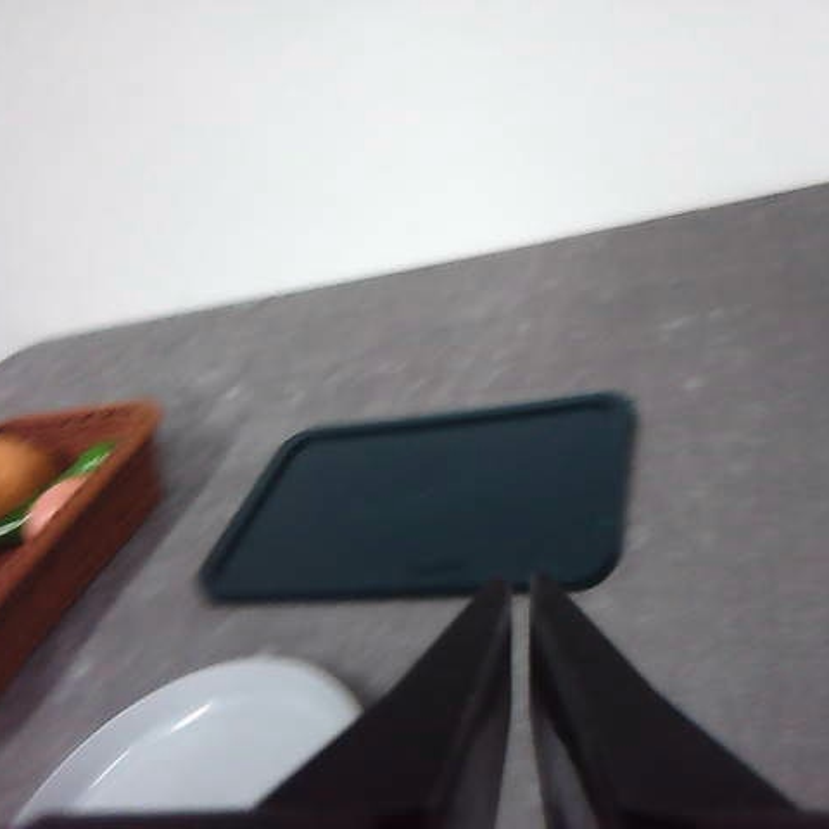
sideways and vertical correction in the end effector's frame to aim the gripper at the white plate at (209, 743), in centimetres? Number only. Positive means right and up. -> -15.1, -21.9
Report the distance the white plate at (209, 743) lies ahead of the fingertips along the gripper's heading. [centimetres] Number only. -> 19.6
